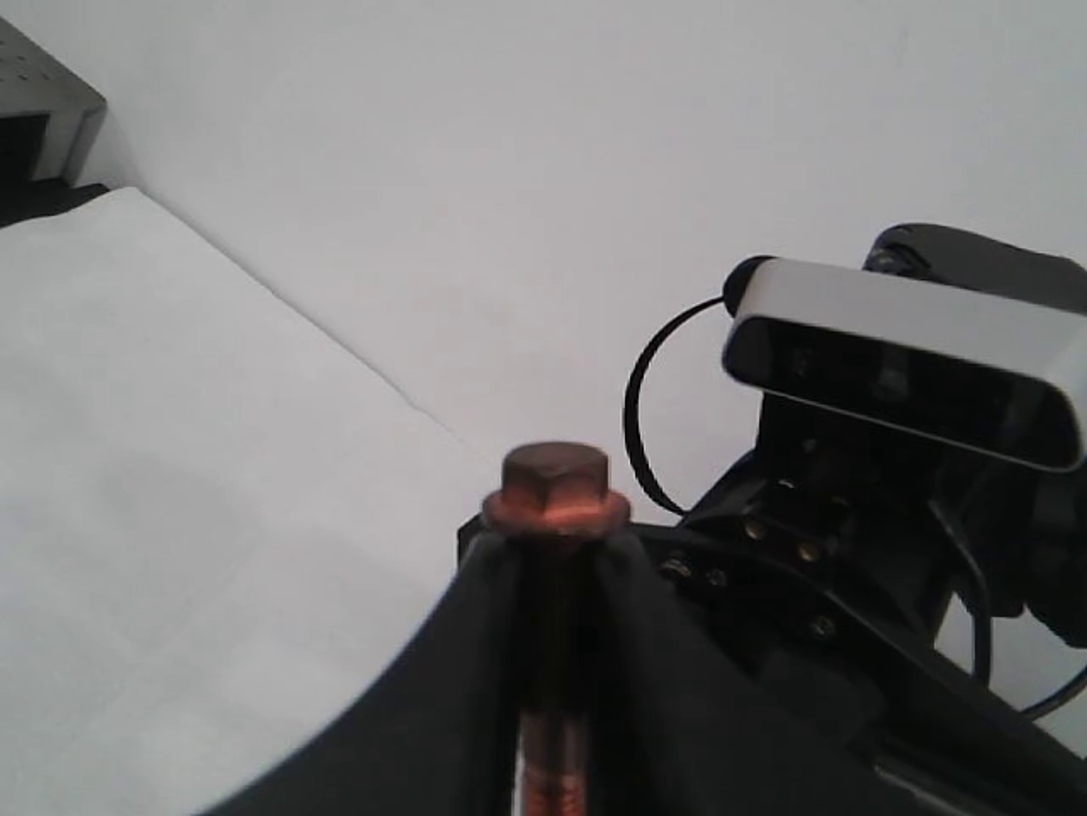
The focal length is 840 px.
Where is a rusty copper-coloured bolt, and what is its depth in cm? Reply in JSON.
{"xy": [552, 505], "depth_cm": 11.0}
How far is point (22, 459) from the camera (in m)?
0.474
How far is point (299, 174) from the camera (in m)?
0.670
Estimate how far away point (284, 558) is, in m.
0.533
